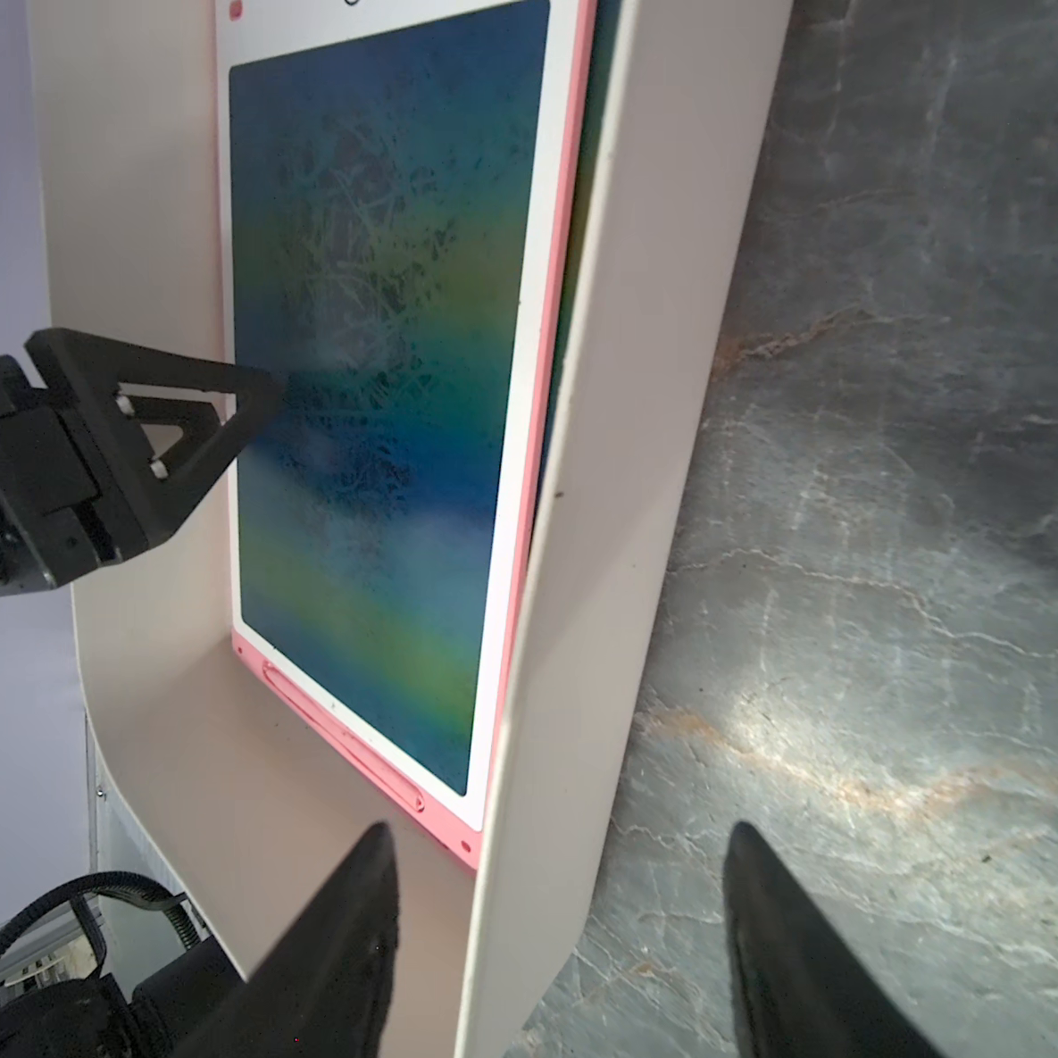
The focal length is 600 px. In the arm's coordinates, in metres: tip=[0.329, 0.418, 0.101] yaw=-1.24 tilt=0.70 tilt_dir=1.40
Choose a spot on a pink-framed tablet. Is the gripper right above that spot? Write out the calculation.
Pink-framed tablet: at (397, 113)
Where the gripper would land: (748, 678)
Gap right in the image ≈ -0.105 m
Gap up in the image ≈ 0.150 m
Image right, in the arm's axes = (cos(yaw), sin(yaw)) = (cos(-1.24), sin(-1.24)) = (0.325, -0.946)
Image up, in the arm's axes = (-sin(yaw), cos(yaw)) = (0.946, 0.325)
Move = gap right × image right + gap up × image up = -0.105 × (0.325, -0.946) + 0.150 × (0.946, 0.325) = (0.108, 0.148) m
Goal = tip + move = (0.329, 0.418) + (0.108, 0.148) = (0.437, 0.566) m
Length of the move = √(0.108² + 0.148²) = 0.183 m
Lined up (within 0.02 m)? 0.183 ≥ 0.02, so no
